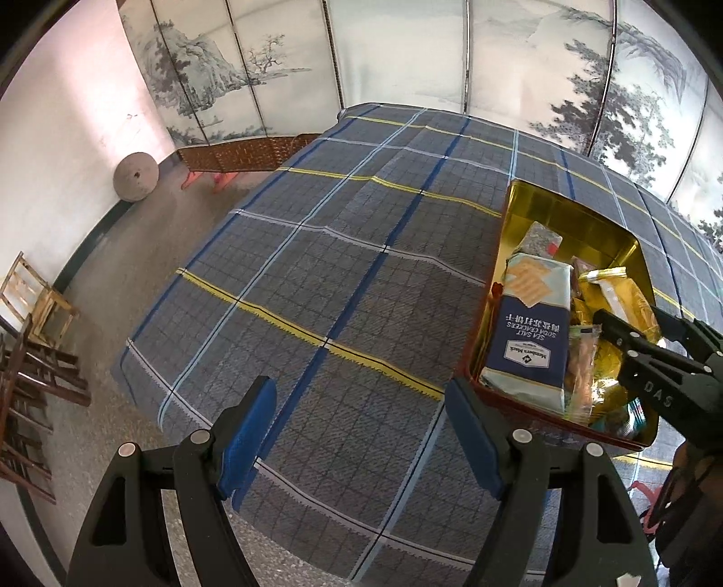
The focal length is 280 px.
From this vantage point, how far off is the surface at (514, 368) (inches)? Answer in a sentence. Relative to the camera, the surface at (514, 368) sits at a depth of 5.5 in.
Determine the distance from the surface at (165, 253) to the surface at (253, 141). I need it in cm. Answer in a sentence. Measured in 3D, the distance from the surface at (165, 253) to the surface at (253, 141) is 82.0 cm.
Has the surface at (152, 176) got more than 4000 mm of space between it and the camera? No.
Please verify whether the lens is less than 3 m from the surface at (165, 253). Yes.
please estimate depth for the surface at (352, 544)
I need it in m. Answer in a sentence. The estimated depth of the surface at (352, 544) from the camera is 0.130 m.
